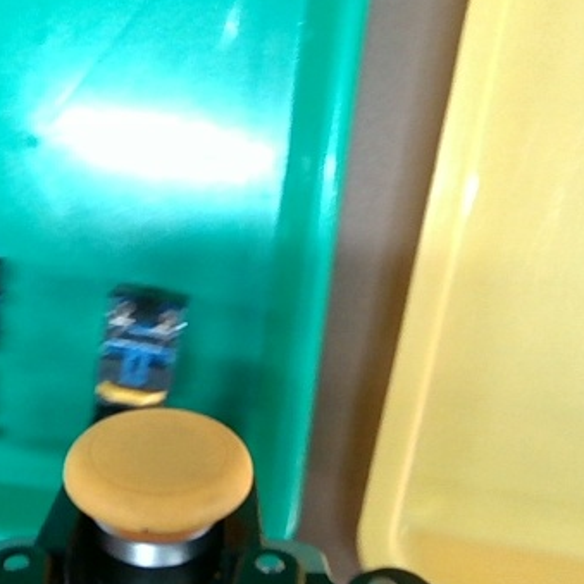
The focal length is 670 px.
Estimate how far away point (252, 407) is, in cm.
28.4
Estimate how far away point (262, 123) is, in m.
0.272
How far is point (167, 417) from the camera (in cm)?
14.8
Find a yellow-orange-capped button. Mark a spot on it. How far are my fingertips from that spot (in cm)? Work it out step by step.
Where the fingertips would meet: pixel (163, 515), depth: about 16.4 cm
Yellow-orange-capped button: pixel (155, 472), depth: about 13.0 cm
Forward = object depth - fingertip depth = 13.0 - 16.4 = -3.4 cm
Right of the fingertips: about 0.1 cm
Down from the fingertips: about -2.1 cm
Total distance = sqrt(forward^2 + right^2 + down^2) = sqrt((-3.4)^2 + 0.1^2 + (-2.1)^2) = 4.0 cm
